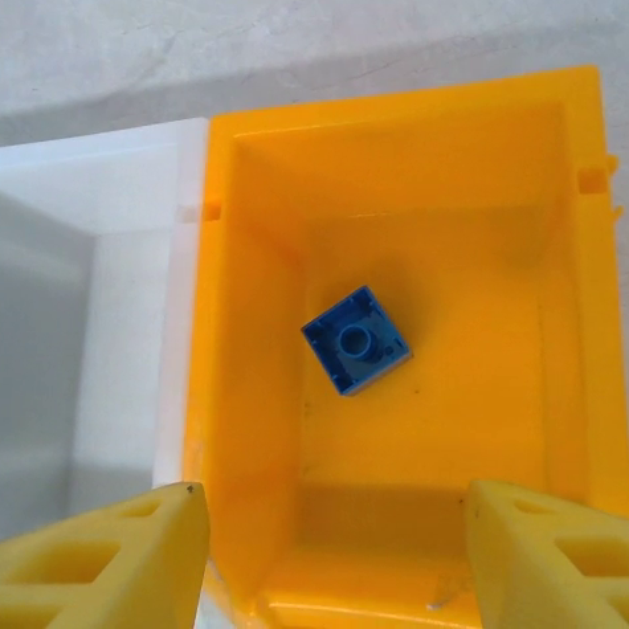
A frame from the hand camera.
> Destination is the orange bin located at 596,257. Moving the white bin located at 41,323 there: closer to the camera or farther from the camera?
Closer
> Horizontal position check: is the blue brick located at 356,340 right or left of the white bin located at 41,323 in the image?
Right
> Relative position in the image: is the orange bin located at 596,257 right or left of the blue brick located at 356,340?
Right
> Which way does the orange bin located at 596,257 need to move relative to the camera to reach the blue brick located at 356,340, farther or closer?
Farther
